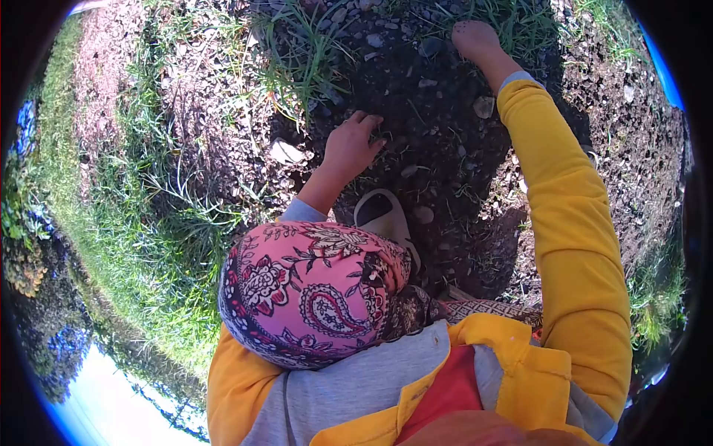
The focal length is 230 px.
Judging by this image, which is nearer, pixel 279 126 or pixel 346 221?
pixel 279 126

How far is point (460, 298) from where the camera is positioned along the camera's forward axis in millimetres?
553

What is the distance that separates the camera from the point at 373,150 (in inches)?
14.36

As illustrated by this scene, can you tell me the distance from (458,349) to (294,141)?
474 millimetres

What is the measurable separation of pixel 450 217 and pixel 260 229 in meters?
0.438

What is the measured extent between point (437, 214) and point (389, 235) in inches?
5.04

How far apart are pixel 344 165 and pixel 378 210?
0.163 meters

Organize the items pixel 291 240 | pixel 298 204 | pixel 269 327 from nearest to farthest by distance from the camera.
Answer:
pixel 269 327
pixel 291 240
pixel 298 204

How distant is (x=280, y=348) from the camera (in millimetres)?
142

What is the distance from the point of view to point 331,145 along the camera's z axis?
34.8 cm

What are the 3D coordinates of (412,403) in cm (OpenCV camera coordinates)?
(4.0, 12.0, 11.4)

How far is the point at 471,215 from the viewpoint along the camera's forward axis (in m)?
0.485

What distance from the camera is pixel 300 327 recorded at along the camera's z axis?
14.4 centimetres

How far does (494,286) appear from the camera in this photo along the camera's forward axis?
0.585 meters

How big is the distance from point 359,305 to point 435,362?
7.7 cm

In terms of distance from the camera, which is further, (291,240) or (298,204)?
(298,204)

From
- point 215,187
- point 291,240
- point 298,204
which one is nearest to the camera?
point 291,240

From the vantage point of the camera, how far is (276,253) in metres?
0.159

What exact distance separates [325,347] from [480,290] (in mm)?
616

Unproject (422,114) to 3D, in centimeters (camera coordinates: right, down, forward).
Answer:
(12.9, -20.5, 37.7)

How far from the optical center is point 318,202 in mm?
346

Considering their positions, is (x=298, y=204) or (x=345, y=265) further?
(x=298, y=204)

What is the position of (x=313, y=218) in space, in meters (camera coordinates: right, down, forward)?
(-0.057, -0.008, 0.326)
